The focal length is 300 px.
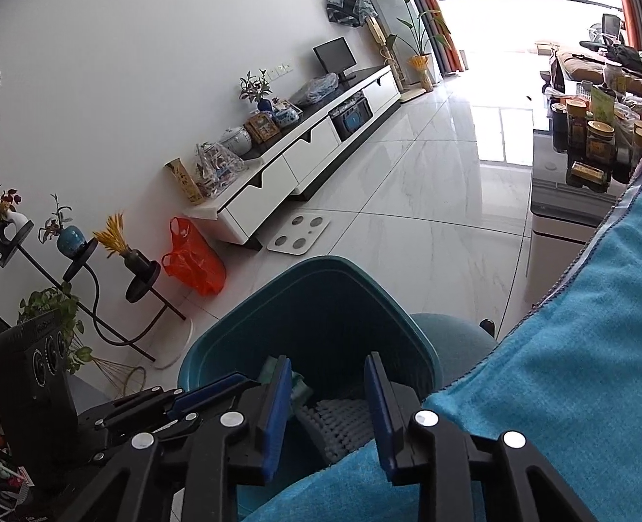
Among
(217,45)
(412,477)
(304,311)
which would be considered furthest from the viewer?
(217,45)

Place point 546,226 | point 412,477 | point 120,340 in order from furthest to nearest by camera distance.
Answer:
point 120,340 → point 546,226 → point 412,477

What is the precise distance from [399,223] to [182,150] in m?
1.248

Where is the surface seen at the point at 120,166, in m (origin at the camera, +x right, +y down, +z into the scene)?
(-1.047, -0.526, 1.249)

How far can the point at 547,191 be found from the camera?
0.579 meters

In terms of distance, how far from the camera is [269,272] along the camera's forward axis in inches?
56.74

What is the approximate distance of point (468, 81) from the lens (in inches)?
95.77

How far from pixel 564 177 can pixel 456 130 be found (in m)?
1.374

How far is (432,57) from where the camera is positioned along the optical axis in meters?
2.422

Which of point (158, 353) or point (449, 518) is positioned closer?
point (449, 518)

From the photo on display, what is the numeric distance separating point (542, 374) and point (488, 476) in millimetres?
52

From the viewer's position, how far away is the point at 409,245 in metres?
1.192

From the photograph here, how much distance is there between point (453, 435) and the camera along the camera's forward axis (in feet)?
0.216

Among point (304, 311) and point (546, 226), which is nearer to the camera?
point (304, 311)

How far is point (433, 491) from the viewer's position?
4.8 cm

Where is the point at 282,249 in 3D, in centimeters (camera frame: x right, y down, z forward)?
(-19.9, -6.2, 153.5)

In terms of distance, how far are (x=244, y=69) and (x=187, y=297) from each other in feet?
4.977

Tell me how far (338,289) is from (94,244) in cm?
127.0

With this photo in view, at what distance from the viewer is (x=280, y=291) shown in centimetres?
27.3

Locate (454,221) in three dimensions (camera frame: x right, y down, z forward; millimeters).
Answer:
(568, -179, 1185)

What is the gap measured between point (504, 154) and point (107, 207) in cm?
216.7

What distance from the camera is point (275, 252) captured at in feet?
5.039
